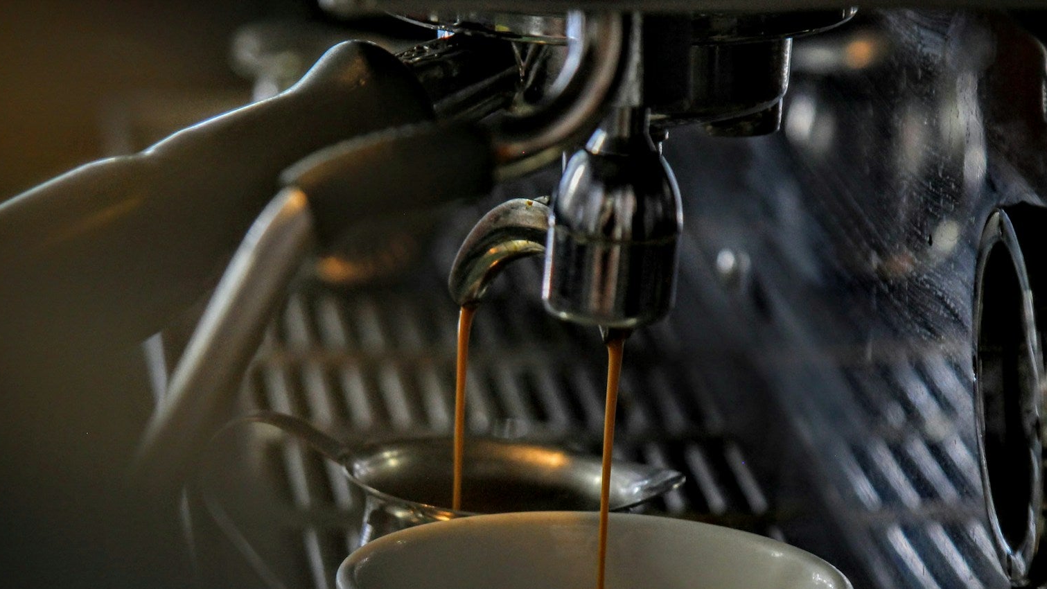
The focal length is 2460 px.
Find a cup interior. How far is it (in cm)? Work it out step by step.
Pixel: (562, 580)
Opposite edges: (343, 572), (850, 588)
Apparent size = √((850 − 343)² + (588 − 572)²) = 507 px
Actual size ≈ 9.9 cm
Distance = focal length × actual size ÷ apparent size = 2460 × 9.9 ÷ 507 = 48.0 cm
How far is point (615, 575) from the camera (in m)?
0.484
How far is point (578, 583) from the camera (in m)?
0.483
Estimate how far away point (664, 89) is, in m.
0.402
